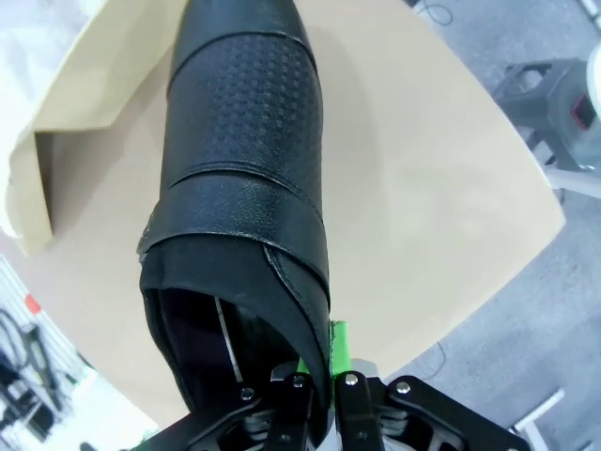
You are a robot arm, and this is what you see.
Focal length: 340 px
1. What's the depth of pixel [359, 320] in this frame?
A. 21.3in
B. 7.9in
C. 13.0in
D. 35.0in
C. 13.0in
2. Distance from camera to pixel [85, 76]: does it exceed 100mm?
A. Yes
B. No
A. Yes
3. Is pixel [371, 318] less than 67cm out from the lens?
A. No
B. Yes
B. Yes
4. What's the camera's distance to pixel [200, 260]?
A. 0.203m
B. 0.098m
B. 0.098m
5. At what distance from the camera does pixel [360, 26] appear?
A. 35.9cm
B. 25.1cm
B. 25.1cm
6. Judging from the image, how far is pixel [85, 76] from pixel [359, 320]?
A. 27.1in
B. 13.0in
B. 13.0in
